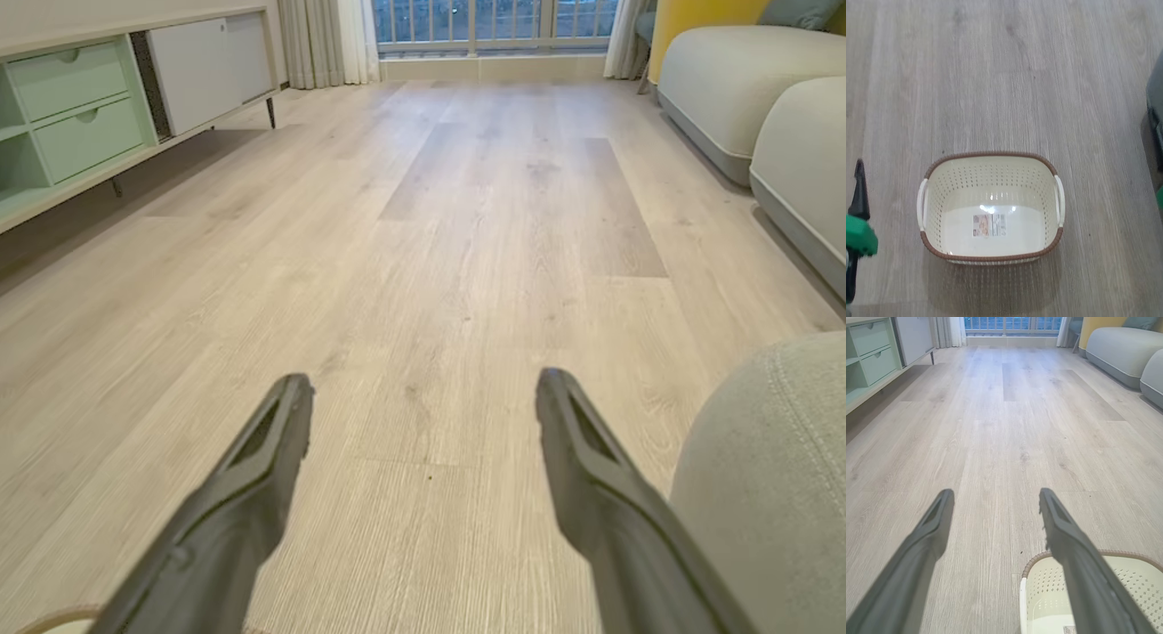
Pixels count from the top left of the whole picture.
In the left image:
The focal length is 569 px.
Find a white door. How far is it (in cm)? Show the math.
Position in the image: (211, 70)
Opposite edges: (186, 25), (206, 121)
Size in pixels = sqrt((206 - 186)**2 + (121 - 25)**2) = 98 px
True size ~ 32.5 cm
Distance from the camera = focal length * true size / size in pixels = 569 * 32.5 / 98 = 188.7 cm
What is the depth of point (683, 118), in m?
2.12
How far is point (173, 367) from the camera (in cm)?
106.5
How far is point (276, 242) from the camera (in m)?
1.56
